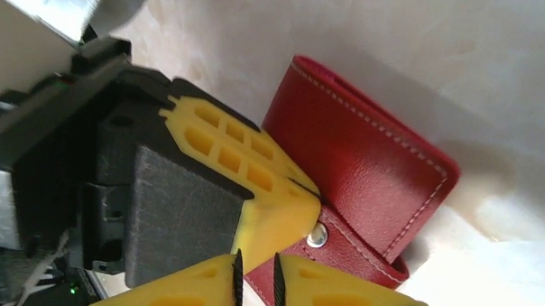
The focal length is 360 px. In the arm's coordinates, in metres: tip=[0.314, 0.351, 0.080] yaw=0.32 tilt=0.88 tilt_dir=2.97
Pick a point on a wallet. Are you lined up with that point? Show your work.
Wallet: pixel (381, 178)
Where the gripper would land if it went straight down: (356, 229)
Error right in the image ≈ 0.009 m
Error up in the image ≈ 0.019 m
Image right, in the arm's axes = (cos(yaw), sin(yaw)) = (cos(0.32), sin(0.32)) = (0.949, 0.315)
Image up, in the arm's axes = (-sin(yaw), cos(yaw)) = (-0.315, 0.949)
Move = error right * image right + error up * image up = 0.009 * (0.949, 0.315) + 0.019 * (-0.315, 0.949) = (0.003, 0.021) m
Target = tip + move = (0.314, 0.351) + (0.003, 0.021) = (0.317, 0.372) m
Distance to move = sqrt(0.003^2 + 0.021^2) = 0.021 m
Lined up (within 0.02 m)? 0.021 >= 0.02, so no
